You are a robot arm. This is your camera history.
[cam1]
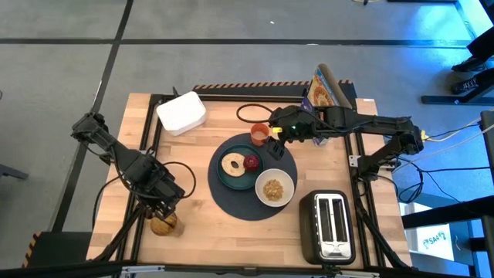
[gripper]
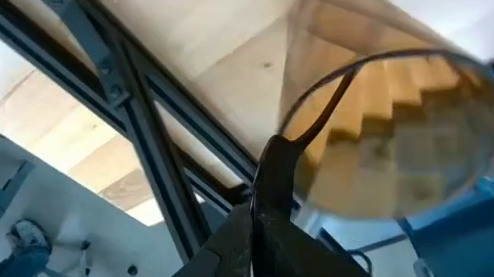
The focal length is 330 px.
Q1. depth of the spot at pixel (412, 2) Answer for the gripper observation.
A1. about 29.0 centimetres

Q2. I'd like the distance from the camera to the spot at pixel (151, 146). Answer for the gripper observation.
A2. about 25.5 centimetres

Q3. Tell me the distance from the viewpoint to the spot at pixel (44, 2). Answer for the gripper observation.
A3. about 24.4 centimetres

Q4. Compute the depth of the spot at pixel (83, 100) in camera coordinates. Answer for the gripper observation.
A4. about 31.4 centimetres

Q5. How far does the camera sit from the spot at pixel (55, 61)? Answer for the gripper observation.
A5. about 28.3 centimetres

